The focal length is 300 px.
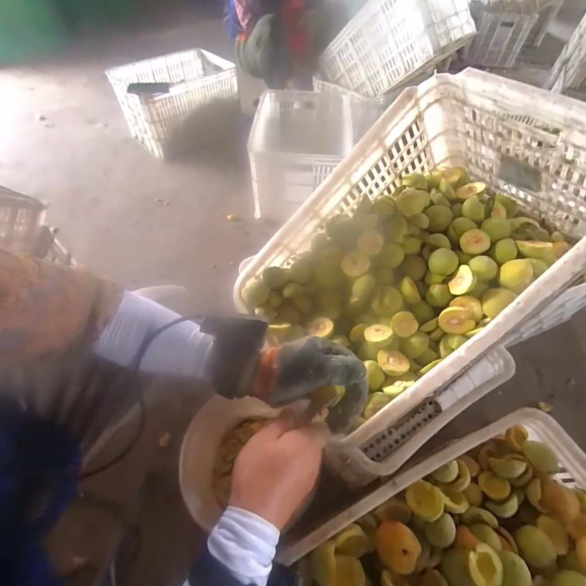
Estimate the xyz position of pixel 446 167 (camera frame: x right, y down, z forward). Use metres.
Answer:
(0.331, -0.271, 0.655)

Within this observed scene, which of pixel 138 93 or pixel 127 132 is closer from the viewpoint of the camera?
pixel 138 93

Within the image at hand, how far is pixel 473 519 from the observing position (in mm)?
458

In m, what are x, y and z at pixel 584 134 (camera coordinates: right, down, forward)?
(0.359, -0.195, 0.373)

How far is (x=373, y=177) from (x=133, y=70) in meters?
1.517

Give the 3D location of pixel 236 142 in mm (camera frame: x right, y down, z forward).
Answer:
(-268, -719, 1447)

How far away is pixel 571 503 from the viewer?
451 millimetres

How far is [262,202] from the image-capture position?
1146mm

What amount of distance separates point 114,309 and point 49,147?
192.9 cm

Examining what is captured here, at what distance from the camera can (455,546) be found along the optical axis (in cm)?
43.4

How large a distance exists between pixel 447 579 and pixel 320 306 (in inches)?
17.23

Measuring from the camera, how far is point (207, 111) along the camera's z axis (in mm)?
1473

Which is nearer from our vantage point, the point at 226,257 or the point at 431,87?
the point at 431,87

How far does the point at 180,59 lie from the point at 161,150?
48.6 centimetres

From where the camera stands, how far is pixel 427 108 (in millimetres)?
534

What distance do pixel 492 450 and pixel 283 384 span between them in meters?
0.443

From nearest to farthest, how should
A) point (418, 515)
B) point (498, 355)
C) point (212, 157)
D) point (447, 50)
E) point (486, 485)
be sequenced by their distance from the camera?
point (418, 515) < point (486, 485) < point (498, 355) < point (447, 50) < point (212, 157)

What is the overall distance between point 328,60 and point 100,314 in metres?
1.494

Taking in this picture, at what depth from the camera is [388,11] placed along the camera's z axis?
1.064 metres

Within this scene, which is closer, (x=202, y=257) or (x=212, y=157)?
(x=202, y=257)

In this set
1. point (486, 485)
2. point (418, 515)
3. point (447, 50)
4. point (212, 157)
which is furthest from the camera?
point (212, 157)

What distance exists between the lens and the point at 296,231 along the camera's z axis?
1.859 feet

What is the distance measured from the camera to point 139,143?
5.143ft
